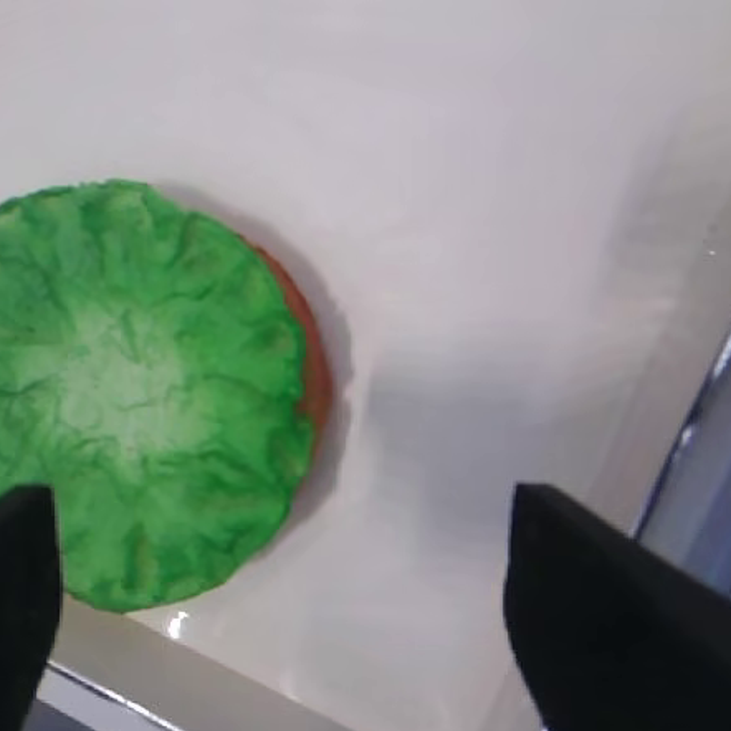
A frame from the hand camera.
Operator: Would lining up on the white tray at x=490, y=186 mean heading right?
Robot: Yep
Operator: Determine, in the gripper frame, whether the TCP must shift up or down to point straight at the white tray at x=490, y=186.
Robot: Shift up.
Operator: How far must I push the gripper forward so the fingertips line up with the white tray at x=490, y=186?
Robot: The white tray at x=490, y=186 is 4.0 in ahead.
